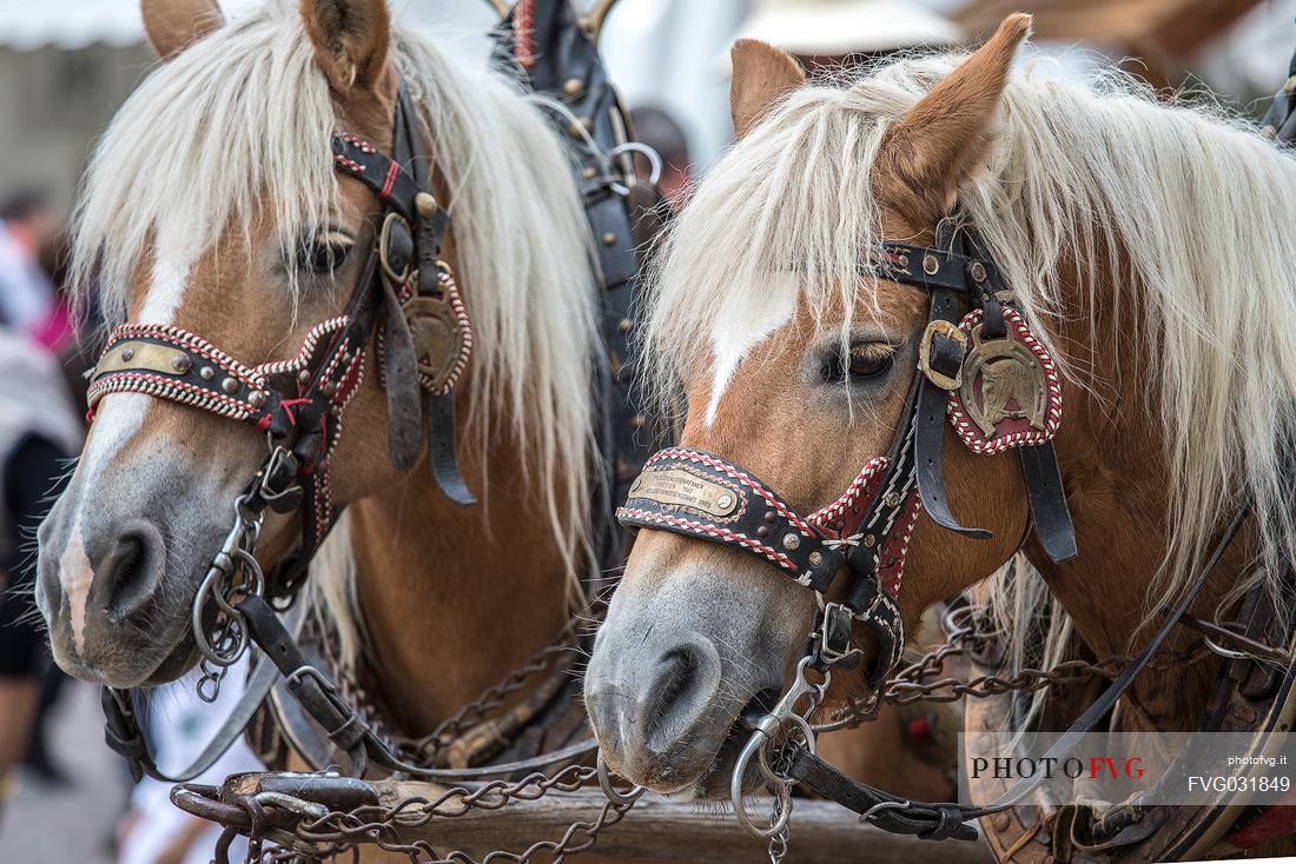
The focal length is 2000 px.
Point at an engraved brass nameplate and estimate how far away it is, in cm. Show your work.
Pixel: (686, 491)
Endpoints: (634, 482), (739, 502)
Apparent size = sqrt((739 - 634)**2 + (502 - 482)**2) = 107 px
True size ~ 8.1 cm
Distance from the camera = focal length * true size / apparent size = 2000 * 8.1 / 107 = 151.4 cm
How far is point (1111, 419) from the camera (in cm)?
163.8
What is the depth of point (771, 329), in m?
1.546
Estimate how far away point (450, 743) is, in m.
1.997
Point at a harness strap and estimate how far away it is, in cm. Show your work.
Pixel: (1013, 796)
Endpoints: (863, 815), (1247, 516)
Apparent size = sqrt((1247 - 863)**2 + (815 - 516)**2) = 487 px
True size ~ 39.5 cm
Distance from the camera = focal length * true size / apparent size = 2000 * 39.5 / 487 = 162.2 cm
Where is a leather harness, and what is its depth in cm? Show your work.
Pixel: (893, 514)
Endpoints: (774, 836), (976, 240)
Apparent size = sqrt((976 - 774)**2 + (836 - 240)**2) = 629 px
True size ~ 48.5 cm
Distance from the camera = focal length * true size / apparent size = 2000 * 48.5 / 629 = 154.2 cm
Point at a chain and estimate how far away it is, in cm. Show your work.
Pixel: (993, 684)
Endpoints: (814, 726), (1207, 645)
Apparent size = sqrt((1207 - 814)**2 + (726 - 645)**2) = 401 px
True size ~ 35.1 cm
Distance from the camera = focal length * true size / apparent size = 2000 * 35.1 / 401 = 175.1 cm
